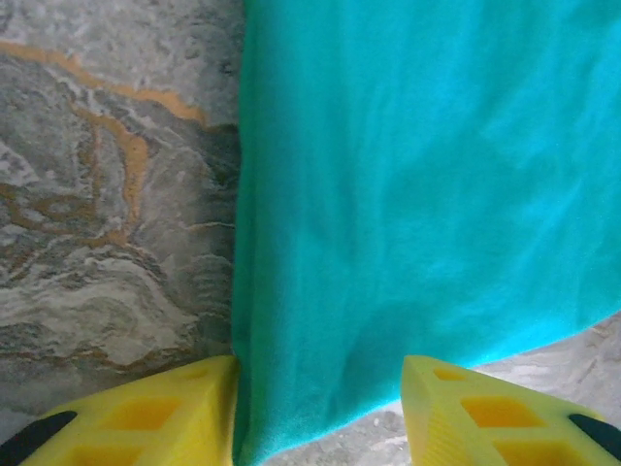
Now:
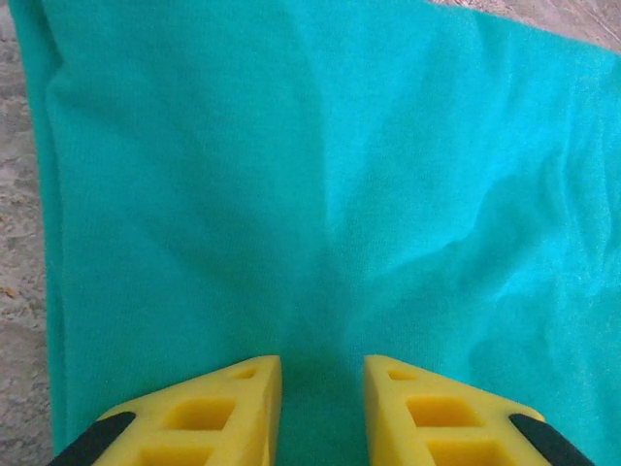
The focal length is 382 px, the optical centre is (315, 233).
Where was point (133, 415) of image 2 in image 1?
on the gripper
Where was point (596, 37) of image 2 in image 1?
out of view
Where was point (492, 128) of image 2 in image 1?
out of view
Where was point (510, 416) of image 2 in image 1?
on the gripper
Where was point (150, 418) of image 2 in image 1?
on the gripper
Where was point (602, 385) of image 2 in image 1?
out of view
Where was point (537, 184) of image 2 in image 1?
out of view
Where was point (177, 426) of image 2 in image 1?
on the gripper
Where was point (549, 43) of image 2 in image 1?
out of view
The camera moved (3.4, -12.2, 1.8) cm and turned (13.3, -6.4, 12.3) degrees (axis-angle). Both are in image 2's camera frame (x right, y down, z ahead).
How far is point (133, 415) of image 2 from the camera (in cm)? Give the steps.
Match in image 1: it moves with the camera, so can't triangulate
Depth by eye ≈ 6.4 cm
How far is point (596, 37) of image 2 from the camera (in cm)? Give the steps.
Match in image 1: out of view, so can't triangulate
Depth by eye ≈ 21.7 cm
